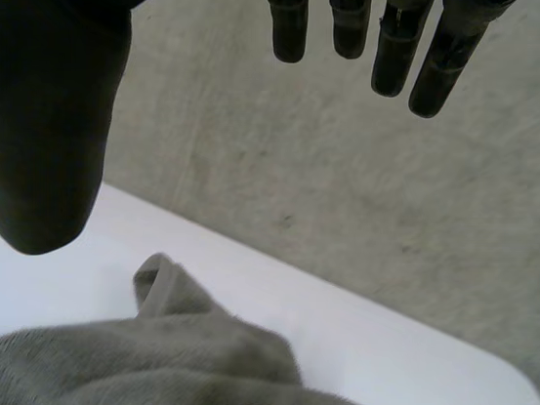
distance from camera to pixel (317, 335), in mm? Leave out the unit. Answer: 546
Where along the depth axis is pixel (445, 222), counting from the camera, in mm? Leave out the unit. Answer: 599
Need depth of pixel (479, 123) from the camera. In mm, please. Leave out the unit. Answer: 557
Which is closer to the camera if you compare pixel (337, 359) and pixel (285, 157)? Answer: pixel (337, 359)
